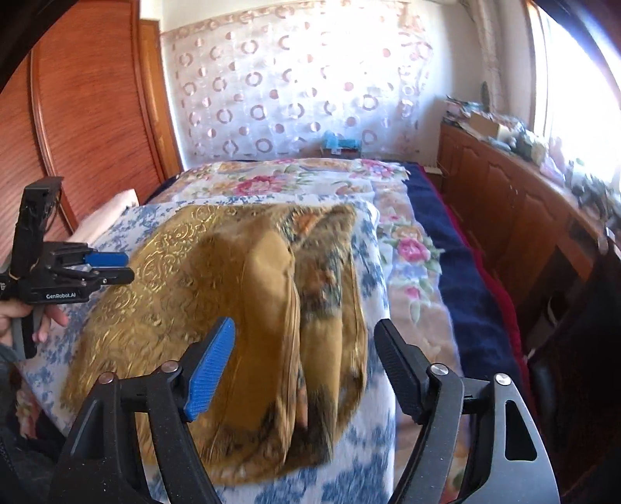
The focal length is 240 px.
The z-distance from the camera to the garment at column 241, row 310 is 0.20 m.
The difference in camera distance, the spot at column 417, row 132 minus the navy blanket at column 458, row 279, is 1.11 m.
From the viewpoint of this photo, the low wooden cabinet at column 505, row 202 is 0.93 m away.
